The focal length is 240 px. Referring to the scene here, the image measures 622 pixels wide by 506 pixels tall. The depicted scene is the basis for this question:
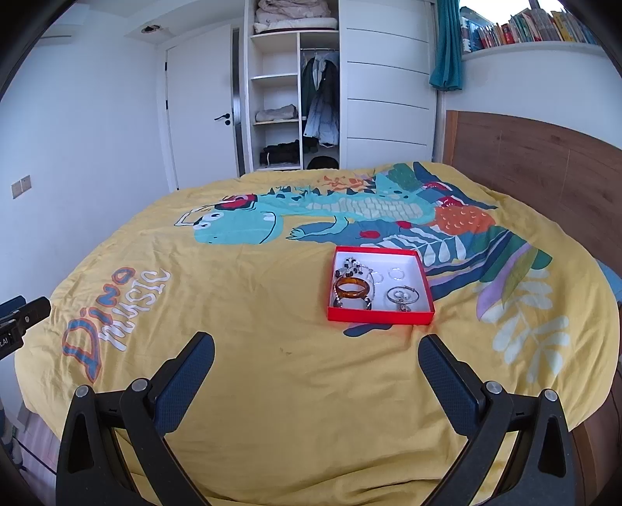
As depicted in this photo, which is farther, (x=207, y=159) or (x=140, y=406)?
(x=207, y=159)

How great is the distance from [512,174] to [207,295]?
1.287 m

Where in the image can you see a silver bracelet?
(402, 296)

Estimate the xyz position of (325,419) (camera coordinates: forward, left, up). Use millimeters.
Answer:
(282, -13, -211)

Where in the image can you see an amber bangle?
(353, 288)

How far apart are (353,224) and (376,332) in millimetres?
434

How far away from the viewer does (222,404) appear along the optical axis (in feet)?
0.965

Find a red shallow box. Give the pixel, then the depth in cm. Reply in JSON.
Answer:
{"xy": [427, 289], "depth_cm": 46.4}

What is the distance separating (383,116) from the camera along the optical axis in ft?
4.726

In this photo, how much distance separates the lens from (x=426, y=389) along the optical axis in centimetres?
30.6

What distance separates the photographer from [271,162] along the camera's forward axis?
5.833 feet

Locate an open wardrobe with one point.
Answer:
(296, 97)

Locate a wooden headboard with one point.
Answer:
(537, 164)

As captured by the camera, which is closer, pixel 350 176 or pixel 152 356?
pixel 152 356

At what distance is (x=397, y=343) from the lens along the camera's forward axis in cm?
38.7

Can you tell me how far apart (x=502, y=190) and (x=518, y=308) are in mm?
834

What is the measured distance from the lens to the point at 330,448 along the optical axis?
24.7 cm

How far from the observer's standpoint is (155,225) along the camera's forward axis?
2.786 ft

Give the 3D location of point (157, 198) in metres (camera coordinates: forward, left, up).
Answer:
(2.028, 1.660, 0.701)

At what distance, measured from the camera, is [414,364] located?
1.137 ft

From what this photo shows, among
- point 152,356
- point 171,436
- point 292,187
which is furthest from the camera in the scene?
point 292,187

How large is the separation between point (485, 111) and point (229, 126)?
1.993m
